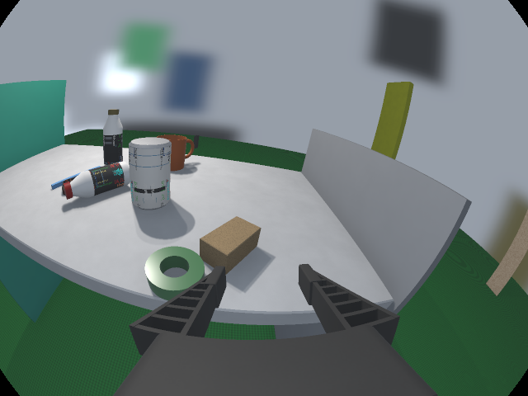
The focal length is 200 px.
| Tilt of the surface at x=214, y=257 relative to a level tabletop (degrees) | 90 |
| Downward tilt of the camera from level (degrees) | 24 |
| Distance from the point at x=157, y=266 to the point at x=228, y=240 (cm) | 8 |
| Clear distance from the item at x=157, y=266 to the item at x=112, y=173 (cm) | 21 |
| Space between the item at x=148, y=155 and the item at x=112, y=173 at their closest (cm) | 4 |
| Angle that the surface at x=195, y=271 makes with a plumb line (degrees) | 90 |
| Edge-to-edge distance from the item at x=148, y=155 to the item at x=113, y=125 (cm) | 17 |
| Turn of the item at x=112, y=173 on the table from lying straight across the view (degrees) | 64 |
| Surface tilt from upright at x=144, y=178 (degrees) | 0 |
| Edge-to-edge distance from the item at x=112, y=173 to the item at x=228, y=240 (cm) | 24 |
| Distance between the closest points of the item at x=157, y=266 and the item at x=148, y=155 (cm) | 12 |
